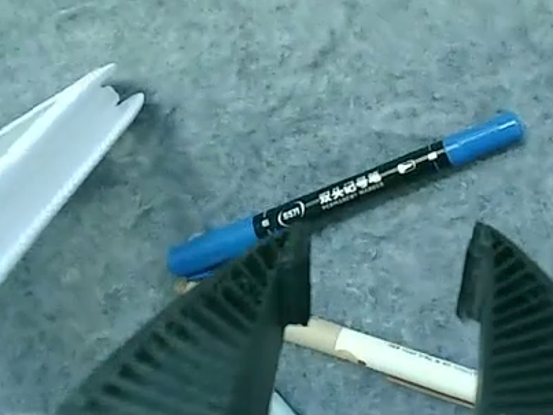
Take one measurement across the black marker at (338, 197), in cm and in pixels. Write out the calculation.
Real span ~ 14.1 cm
Edge pixels: (169, 270), (520, 120)
Span in pixels = sqrt((520 - 169)**2 + (270 - 120)**2) = 382 px
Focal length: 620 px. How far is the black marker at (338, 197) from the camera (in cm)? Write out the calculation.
Distance from the camera = focal length * real span / span in pixels = 620 * 14.1 / 382 = 22.9 cm
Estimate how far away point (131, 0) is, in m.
0.244
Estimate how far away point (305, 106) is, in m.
0.227
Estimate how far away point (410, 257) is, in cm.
21.9
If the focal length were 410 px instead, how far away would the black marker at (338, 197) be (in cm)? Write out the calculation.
Distance from the camera = focal length * real span / span in pixels = 410 * 14.1 / 382 = 15.1 cm
